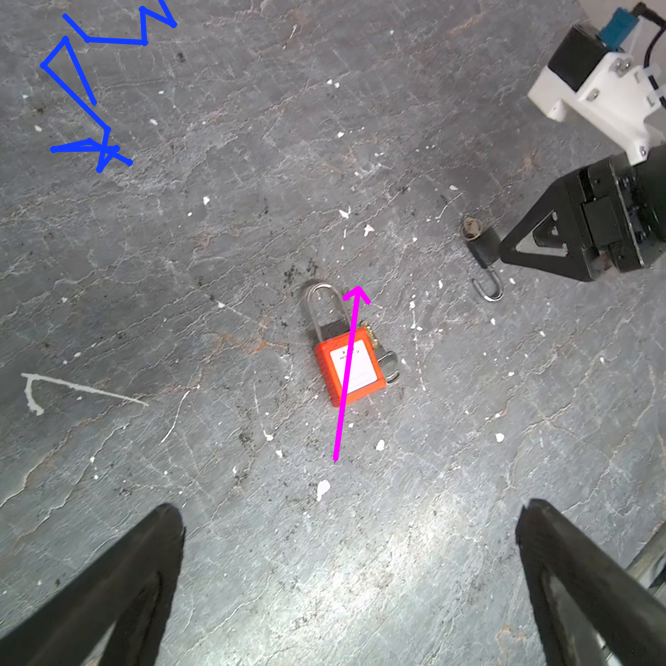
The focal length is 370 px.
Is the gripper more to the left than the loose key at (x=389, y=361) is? Yes.
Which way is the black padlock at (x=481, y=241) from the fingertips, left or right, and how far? It comes to 13cm right.
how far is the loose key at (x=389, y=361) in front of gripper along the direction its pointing Estimated 19cm.
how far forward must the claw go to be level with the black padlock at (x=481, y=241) It's 28cm.
